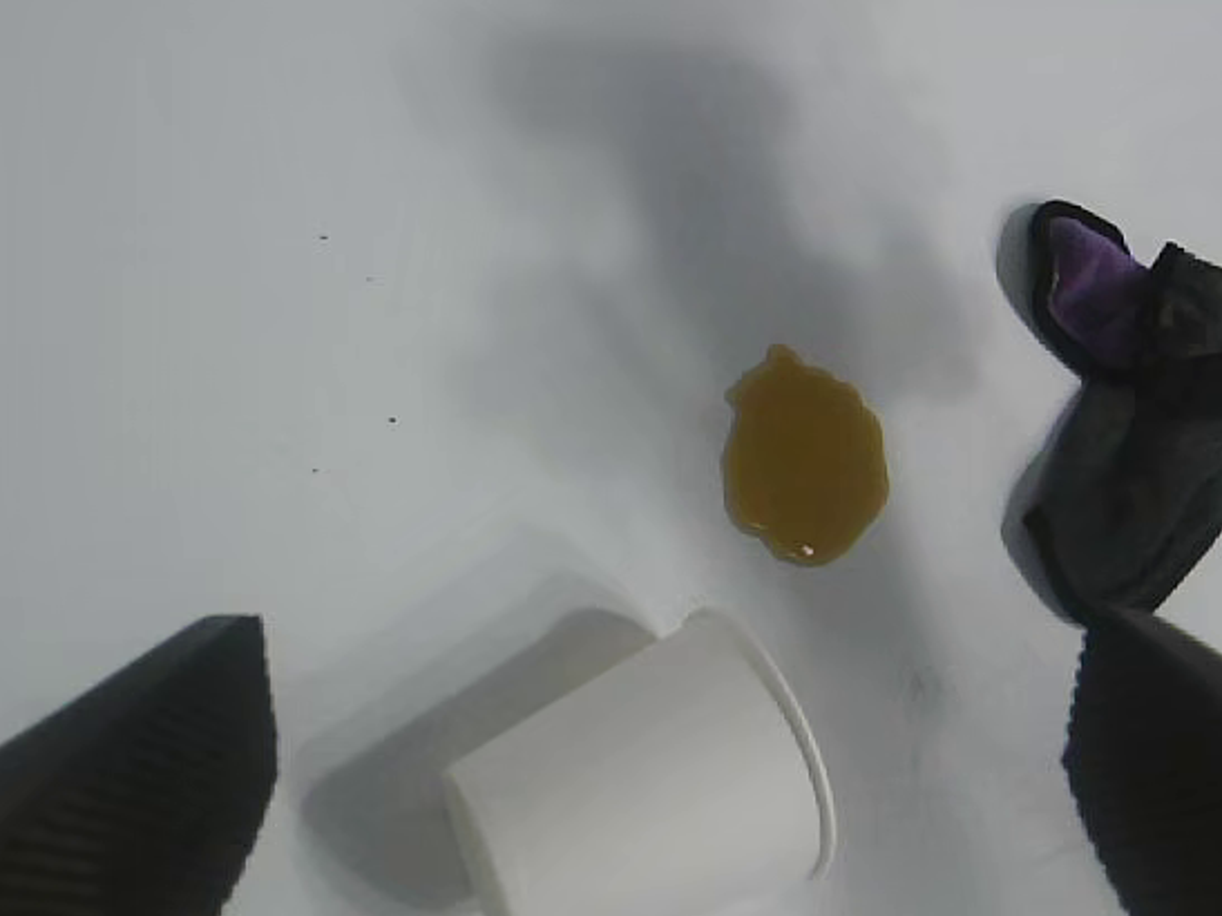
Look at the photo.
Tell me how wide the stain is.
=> ~7 cm.
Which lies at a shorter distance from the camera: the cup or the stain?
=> The cup.
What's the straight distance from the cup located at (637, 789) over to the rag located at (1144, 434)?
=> ~25 cm.
